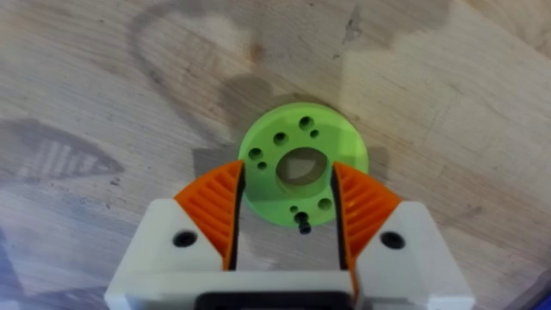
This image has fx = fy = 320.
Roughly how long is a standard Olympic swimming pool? 50 metres
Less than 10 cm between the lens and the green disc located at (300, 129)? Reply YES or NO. NO
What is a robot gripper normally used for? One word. grasping
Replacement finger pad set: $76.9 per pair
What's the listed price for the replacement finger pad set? $76.9 per pair
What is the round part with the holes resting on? a wooden surface
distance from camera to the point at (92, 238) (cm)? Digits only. 24.0
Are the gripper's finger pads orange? Yes, the finger pads are orange.
